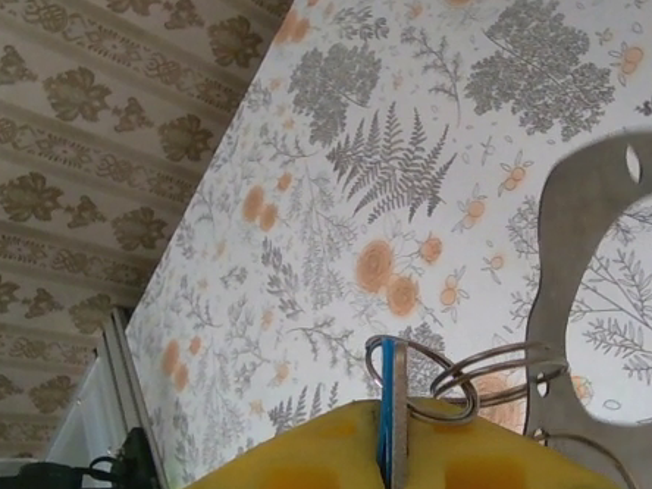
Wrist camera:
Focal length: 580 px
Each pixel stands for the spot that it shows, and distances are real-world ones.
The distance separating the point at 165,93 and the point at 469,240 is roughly 500 millimeters.
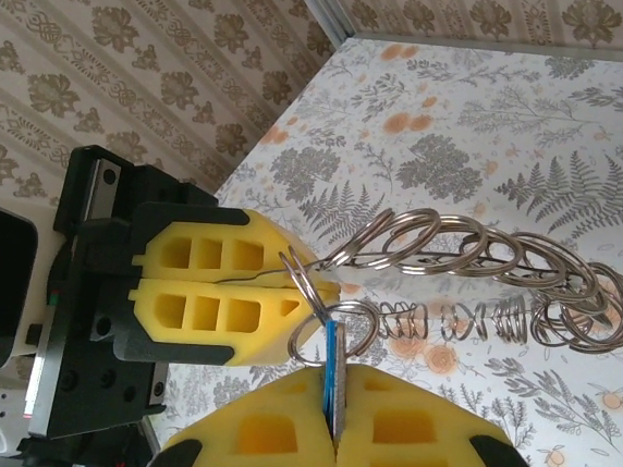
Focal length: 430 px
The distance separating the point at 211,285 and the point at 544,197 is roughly 404 millimeters.
